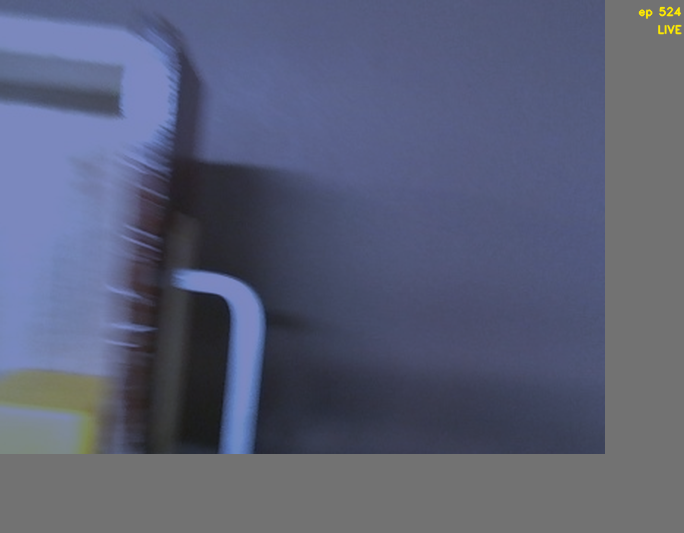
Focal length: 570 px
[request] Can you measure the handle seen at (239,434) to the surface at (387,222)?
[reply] That's roughly 172 millimeters.
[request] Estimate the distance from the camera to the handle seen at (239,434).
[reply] About 237 millimeters.
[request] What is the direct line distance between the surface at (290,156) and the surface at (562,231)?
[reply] About 178 millimeters.
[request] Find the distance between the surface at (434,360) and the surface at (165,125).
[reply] 243 millimeters or so.
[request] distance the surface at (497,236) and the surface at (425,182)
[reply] Roughly 57 millimeters in a straight line.
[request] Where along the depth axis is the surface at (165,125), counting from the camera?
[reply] 188 millimeters, roughly.
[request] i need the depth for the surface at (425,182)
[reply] 359 millimeters or so.
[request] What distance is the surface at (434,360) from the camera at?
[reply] Close to 356 millimeters.
